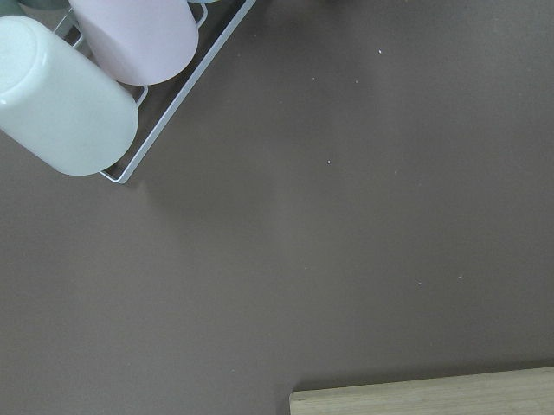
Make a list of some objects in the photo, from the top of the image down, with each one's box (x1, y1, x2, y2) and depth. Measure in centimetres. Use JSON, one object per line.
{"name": "light pink cup", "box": [69, 0, 198, 85], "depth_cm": 24.8}
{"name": "white metal rack", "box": [55, 0, 256, 184], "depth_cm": 36.5}
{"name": "white cup", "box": [0, 16, 138, 176], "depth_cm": 22.4}
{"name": "light wooden board", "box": [290, 367, 554, 415], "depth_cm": 33.3}

